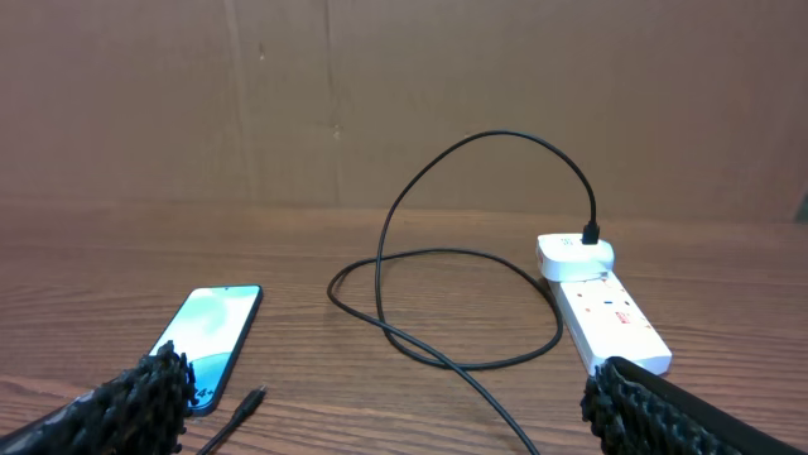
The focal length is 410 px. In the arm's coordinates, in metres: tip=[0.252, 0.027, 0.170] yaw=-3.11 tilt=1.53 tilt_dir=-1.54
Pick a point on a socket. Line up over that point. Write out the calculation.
Socket: pixel (612, 315)
Spot straight below the gripper: below the picture
Offset right in the picture ~ 0.181 m
Offset up in the picture ~ 0.211 m
Picture right, in the arm's axes = (cos(yaw), sin(yaw)) = (cos(-3.11), sin(-3.11)) = (-1.000, -0.032)
Picture up, in the arm's axes = (-sin(yaw), cos(yaw)) = (0.032, -1.000)
Move = offset right * picture right + offset up * picture up = 0.181 * (-1.000, -0.032) + 0.211 * (0.032, -1.000) = (-0.174, -0.217) m
Goal = tip + move = (0.252, 0.027) + (-0.174, -0.217) = (0.078, -0.190) m
Length of the move = sqrt((-0.174)**2 + (-0.217)**2) = 0.278 m
Lined up before moving (within 0.02 m)? 0.278 >= 0.02, so no
